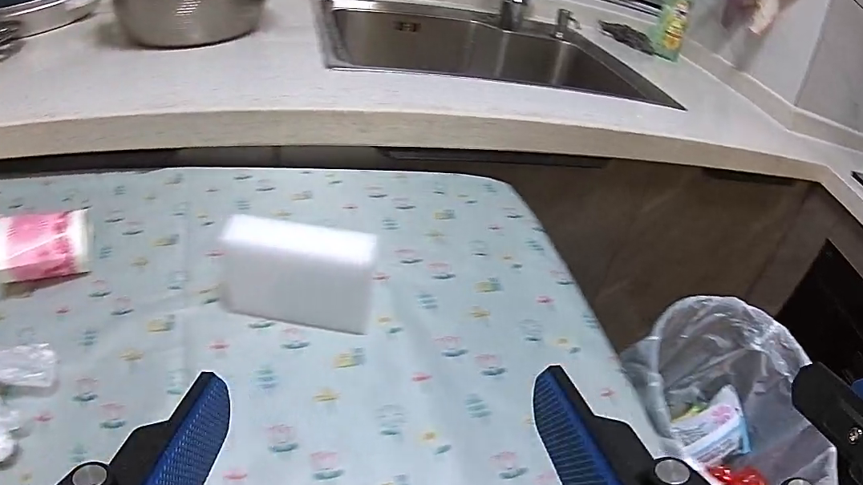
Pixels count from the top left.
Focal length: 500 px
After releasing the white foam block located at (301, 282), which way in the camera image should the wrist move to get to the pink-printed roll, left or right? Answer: Left
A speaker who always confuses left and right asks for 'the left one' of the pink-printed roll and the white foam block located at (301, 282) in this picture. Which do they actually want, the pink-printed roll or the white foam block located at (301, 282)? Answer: The white foam block
